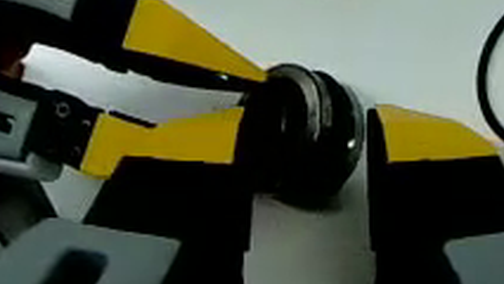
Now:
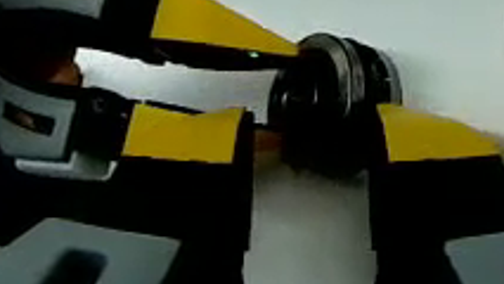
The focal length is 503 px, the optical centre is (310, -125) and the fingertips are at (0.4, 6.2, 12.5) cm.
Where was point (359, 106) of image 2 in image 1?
[326, 135]
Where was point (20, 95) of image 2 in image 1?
out of view
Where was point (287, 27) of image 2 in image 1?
[255, 53]
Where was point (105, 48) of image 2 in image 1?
[66, 48]
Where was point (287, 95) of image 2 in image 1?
[254, 120]
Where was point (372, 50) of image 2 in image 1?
[340, 86]
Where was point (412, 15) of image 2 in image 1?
[382, 56]
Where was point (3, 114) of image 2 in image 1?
out of view
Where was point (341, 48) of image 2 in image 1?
[311, 80]
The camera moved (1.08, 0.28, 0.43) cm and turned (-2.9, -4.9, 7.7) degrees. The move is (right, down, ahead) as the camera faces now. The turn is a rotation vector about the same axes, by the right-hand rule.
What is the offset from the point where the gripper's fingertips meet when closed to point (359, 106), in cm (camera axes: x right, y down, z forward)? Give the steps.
Match in image 1: (326, 135)
Lens distortion: noticeable, but triangulation still works here
Without the rotation = (326, 135) rotated by (2.9, 4.9, -7.7) degrees = (401, 99)
Shift in x = 401 - 359 = 42 px
Pixels from centre = 401 - 310 = 91 px
Depth = (focal length * move right - pixels from centre * move ahead) / shift = (503 * 1.08 - 91 * 0.43) / 42 = (543.24 - 39.13) / 42 = 504.11 / 42 = 12.0 cm
Right of the camera: about 1.3 cm
Down from the camera: about 6.0 cm
From the fingertips = (right, down, depth) - fingertips = (1.3, 6.0, 12.0) - (0.4, 6.2, 12.5) = (0.9, -0.2, -0.5) cm
Between the fingers? yes
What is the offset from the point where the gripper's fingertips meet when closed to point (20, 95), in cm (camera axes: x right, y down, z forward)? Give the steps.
Match in image 1: out of view, so can't triangulate
Depth: about 13.9 cm
Right of the camera: about -9.9 cm
Down from the camera: about 7.5 cm
From the fingertips = (right, down, depth) - fingertips = (-9.9, 7.5, 13.9) - (0.4, 6.2, 12.5) = (-10.3, 1.3, 1.4) cm
Between the fingers? no
